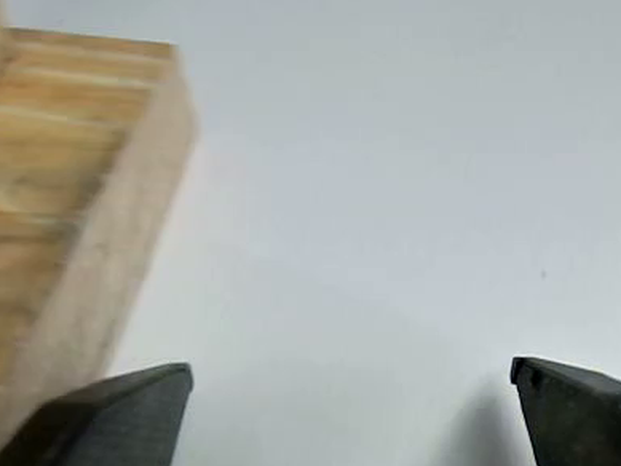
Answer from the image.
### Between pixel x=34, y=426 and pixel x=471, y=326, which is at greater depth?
From the camera's viewpoint, the farther of pixel x=34, y=426 and pixel x=471, y=326 is pixel x=471, y=326.

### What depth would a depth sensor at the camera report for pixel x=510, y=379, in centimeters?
The z-distance from the camera to pixel x=510, y=379 is 9.8cm.

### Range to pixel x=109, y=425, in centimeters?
The camera sees pixel x=109, y=425 at a depth of 6.9cm.

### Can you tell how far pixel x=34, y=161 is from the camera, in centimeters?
Pixel x=34, y=161 lies at roughly 12.2cm from the camera.

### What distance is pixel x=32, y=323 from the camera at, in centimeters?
Judging by eye, pixel x=32, y=323 is 9.2cm from the camera.

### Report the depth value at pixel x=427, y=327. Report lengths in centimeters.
The camera sees pixel x=427, y=327 at a depth of 11.7cm.

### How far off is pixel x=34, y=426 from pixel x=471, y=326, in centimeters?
Going straight from pixel x=471, y=326 to pixel x=34, y=426 covers 9.3cm.

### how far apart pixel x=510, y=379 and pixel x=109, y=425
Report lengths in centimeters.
Between pixel x=510, y=379 and pixel x=109, y=425, the distance is 7.8cm.

